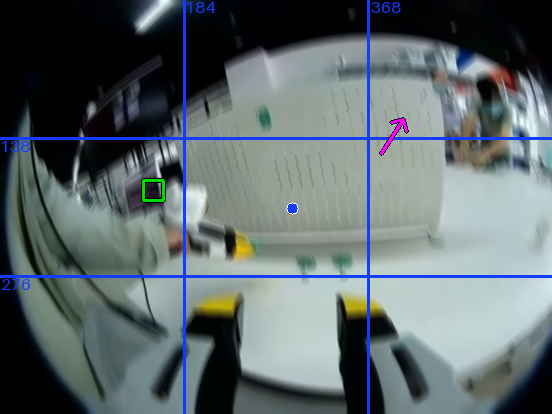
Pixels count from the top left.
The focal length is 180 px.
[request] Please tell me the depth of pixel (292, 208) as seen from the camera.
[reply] Looks like 450 millimetres.
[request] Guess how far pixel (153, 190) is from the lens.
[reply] I'd say 651 millimetres.
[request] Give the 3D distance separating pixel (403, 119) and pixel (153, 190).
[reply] The distance is about 908 millimetres.
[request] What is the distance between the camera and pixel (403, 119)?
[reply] Around 279 millimetres.
